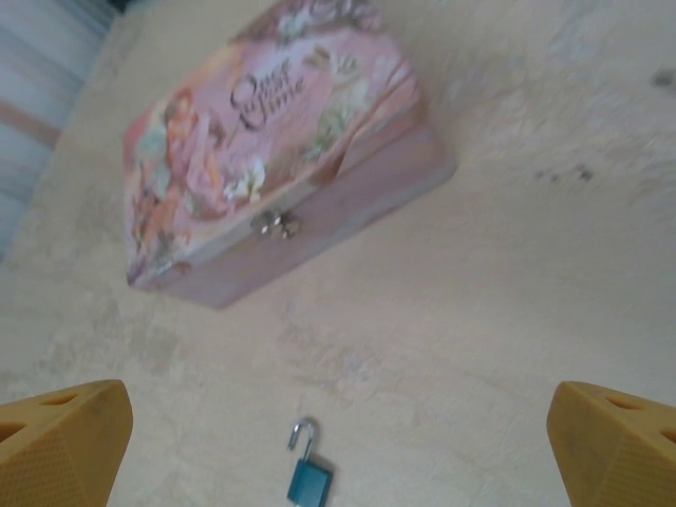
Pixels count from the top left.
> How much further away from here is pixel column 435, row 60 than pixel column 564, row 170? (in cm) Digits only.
8.1
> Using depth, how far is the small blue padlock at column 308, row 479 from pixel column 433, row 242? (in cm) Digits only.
17.6
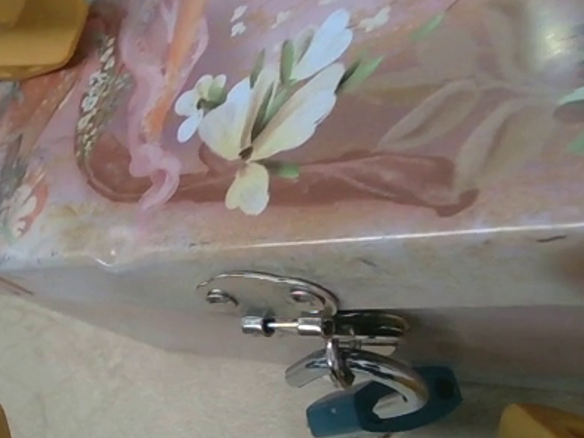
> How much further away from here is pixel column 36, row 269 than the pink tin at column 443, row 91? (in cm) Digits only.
4.2
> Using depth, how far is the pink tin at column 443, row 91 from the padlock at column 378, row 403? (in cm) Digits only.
6.7
